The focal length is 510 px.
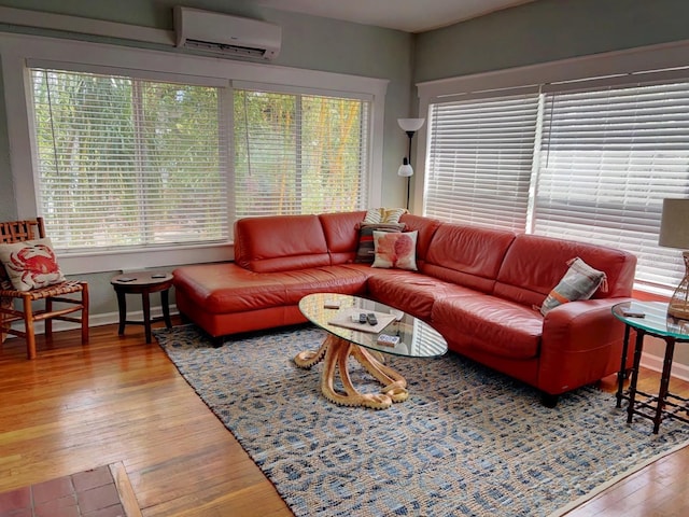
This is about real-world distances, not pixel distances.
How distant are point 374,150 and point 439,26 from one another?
140 cm

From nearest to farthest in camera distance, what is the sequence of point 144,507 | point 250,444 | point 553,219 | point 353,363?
point 144,507 < point 250,444 < point 353,363 < point 553,219

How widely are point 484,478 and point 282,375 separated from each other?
1.50 metres

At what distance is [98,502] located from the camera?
1640 mm

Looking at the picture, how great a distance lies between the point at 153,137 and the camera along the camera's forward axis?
14.3ft

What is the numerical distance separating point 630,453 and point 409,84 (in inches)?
169

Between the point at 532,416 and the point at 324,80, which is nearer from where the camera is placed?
the point at 532,416

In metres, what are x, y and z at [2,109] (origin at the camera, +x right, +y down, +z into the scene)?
(-2.50, -1.09, 3.72)

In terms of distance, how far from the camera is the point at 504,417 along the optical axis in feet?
9.51

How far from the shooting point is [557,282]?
360cm

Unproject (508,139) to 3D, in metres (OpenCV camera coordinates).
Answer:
(1.50, -1.09, 4.64)

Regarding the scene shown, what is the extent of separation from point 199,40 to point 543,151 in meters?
3.03

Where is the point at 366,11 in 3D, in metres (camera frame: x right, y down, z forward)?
(0.20, -2.29, 4.72)

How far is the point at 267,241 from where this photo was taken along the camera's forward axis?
455 centimetres

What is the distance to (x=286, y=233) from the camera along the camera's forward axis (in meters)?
4.68

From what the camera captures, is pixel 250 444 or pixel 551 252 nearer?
pixel 250 444

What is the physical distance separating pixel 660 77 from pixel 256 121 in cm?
329

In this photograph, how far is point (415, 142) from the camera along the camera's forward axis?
18.6ft

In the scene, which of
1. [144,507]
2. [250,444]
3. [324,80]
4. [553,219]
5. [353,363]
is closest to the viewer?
[144,507]

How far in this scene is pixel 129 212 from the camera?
437cm

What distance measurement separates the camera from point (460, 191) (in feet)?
17.1

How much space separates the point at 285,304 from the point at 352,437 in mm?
1610

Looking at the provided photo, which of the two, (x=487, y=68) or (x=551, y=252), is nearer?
(x=551, y=252)
